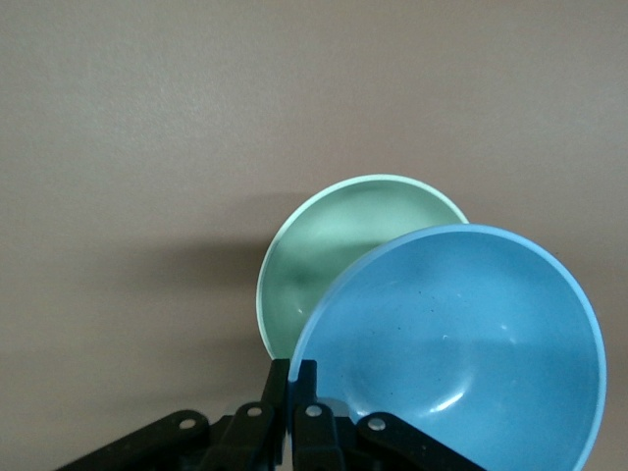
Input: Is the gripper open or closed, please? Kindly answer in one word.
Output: Closed
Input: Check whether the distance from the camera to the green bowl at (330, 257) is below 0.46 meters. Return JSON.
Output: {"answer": true}
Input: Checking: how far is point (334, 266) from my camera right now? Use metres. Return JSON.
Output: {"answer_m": 0.249}
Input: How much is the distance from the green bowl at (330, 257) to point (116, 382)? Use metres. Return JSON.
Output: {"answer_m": 0.161}
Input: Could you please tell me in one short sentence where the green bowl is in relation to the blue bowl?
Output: The green bowl is next to the blue bowl and partly hidden beneath it.
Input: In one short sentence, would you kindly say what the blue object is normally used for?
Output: It is a bowl, normally used for holding or serving food.
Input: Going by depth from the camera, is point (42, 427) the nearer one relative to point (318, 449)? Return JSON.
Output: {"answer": false}
